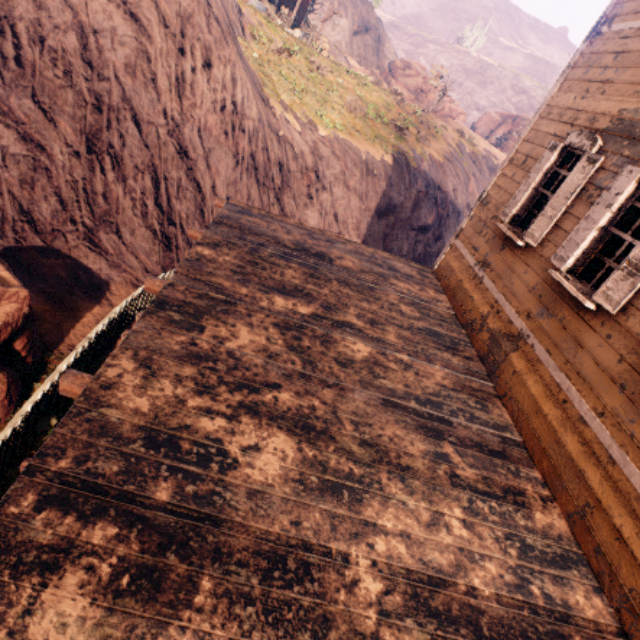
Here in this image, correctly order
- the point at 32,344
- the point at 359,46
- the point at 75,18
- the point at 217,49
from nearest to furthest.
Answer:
1. the point at 32,344
2. the point at 75,18
3. the point at 217,49
4. the point at 359,46

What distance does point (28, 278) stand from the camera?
9.94 m

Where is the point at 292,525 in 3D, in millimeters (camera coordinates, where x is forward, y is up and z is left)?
(3321, -1437, 202)

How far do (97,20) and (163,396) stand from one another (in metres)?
12.2

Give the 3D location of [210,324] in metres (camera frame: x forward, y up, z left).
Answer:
(5.05, -0.04, 1.22)

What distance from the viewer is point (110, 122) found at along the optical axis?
1169 cm

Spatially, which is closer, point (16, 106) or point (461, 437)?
point (461, 437)

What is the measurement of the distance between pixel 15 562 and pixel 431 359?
16.3 ft

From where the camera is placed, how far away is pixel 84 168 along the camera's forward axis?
37.2 feet

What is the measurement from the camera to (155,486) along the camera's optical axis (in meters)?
3.17

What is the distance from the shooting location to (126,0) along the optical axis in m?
11.7

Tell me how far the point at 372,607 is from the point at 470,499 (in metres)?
1.56

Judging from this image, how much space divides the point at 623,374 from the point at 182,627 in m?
4.27

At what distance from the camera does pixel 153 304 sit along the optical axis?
499cm

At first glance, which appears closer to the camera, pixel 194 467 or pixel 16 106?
pixel 194 467

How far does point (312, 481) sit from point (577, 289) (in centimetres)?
386

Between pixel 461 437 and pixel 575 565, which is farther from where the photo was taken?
pixel 461 437

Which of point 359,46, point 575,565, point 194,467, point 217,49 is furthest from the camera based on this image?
point 359,46

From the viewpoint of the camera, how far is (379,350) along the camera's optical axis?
5963mm

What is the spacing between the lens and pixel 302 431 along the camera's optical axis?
416 cm

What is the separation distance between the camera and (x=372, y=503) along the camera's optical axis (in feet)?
12.3

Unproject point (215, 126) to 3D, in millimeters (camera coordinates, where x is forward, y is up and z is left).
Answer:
(13692, 5921, 3188)

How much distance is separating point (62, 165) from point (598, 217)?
37.5ft
